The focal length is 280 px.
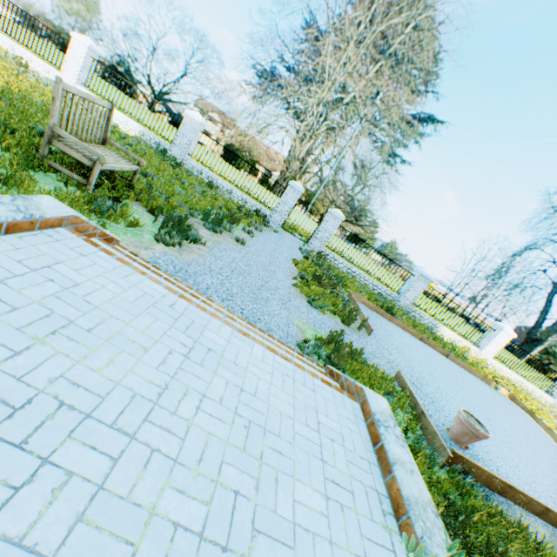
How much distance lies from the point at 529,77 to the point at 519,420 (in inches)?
2575

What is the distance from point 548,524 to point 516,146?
227 ft

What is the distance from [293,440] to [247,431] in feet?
1.18

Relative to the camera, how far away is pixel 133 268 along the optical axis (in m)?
2.52

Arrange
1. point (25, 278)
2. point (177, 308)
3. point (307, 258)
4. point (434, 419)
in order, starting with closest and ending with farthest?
point (25, 278)
point (177, 308)
point (434, 419)
point (307, 258)

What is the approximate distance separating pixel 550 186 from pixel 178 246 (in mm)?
71750

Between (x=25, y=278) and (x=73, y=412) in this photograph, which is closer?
(x=73, y=412)

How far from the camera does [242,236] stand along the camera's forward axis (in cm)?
877

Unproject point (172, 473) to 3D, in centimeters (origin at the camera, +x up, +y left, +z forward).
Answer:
(-89, 48, 127)

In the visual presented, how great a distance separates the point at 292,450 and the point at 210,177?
44.5 ft

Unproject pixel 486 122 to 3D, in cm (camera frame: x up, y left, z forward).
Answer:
(2961, -3950, 5278)

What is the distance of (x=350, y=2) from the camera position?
48750mm

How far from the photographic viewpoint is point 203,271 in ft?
15.6

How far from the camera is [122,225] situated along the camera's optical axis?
14.8 ft

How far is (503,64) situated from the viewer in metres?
48.2

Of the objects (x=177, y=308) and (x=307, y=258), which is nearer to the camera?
(x=177, y=308)

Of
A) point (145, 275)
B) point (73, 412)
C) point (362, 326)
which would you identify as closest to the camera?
point (73, 412)

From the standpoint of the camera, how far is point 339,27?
5131 centimetres

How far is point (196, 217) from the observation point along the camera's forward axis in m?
7.45

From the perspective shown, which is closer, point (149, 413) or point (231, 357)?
point (149, 413)

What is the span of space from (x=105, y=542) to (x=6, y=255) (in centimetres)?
178

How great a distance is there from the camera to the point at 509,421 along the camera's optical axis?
7.44m

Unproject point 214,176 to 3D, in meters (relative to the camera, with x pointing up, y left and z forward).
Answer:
(4.95, 3.09, 13.47)
